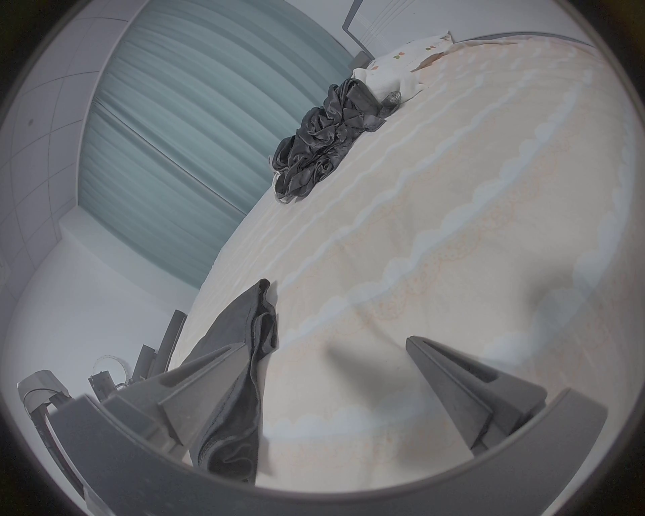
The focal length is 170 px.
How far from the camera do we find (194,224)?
65.74 inches

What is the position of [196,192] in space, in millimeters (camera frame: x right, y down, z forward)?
(-1265, -667, 1455)

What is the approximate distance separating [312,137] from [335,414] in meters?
0.438

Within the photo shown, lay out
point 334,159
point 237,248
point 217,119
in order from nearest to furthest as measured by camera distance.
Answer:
point 334,159, point 237,248, point 217,119

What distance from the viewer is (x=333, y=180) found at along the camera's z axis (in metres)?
0.287

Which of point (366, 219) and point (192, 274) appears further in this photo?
point (192, 274)

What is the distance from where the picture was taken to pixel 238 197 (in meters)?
1.566

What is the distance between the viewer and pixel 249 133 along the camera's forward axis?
1.206 metres

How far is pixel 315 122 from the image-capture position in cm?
32.5

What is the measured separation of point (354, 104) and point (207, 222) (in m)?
1.926

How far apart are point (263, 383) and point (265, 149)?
1.642 meters

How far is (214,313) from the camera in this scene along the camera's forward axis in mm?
423

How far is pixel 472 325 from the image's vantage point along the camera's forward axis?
0.060 metres

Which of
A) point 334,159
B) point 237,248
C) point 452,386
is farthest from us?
point 237,248

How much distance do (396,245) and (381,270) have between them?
0.069 ft

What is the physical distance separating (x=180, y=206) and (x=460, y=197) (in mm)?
2214

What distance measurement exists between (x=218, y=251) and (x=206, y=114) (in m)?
1.493

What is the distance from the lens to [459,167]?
10.6cm

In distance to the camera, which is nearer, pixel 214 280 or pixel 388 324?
pixel 388 324

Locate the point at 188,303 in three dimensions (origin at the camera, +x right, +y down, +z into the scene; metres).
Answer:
(-1.969, 0.664, 2.134)

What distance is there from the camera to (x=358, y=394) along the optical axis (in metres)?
0.080

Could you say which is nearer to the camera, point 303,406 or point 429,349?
point 429,349

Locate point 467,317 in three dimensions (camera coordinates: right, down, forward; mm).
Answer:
(67, 27, 64)
